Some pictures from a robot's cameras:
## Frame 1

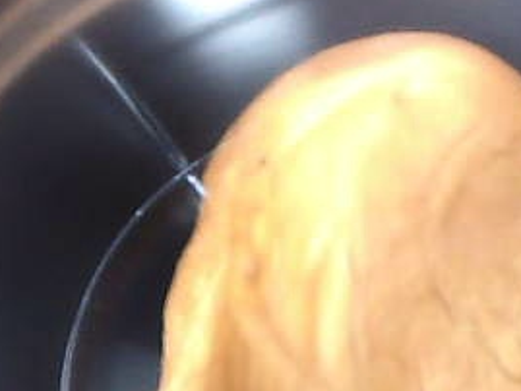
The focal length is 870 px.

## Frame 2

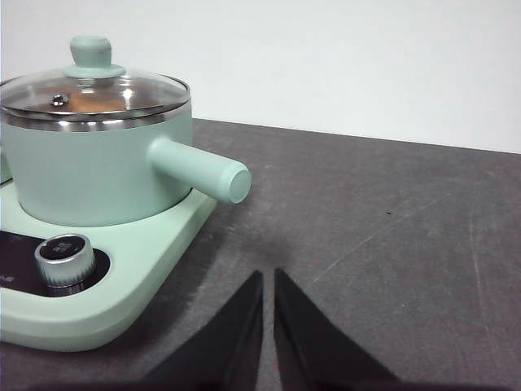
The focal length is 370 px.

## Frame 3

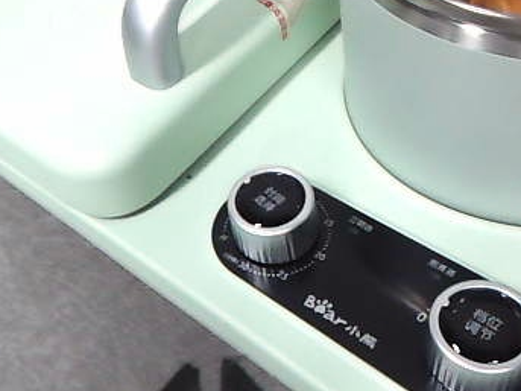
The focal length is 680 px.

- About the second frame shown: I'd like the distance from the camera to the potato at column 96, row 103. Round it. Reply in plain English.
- The z-distance from the camera to the potato at column 96, row 103 is 0.27 metres.
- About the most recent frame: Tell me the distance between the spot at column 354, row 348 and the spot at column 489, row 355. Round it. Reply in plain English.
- The spot at column 489, row 355 lies at a distance from the spot at column 354, row 348 of about 0.04 metres.
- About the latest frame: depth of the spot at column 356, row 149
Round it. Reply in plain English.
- The z-distance from the camera to the spot at column 356, row 149 is 0.29 metres.
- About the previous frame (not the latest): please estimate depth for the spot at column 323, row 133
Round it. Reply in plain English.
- The spot at column 323, row 133 sits 0.73 metres from the camera.
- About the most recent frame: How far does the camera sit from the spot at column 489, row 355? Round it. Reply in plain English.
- The spot at column 489, row 355 has a depth from the camera of 0.21 metres.
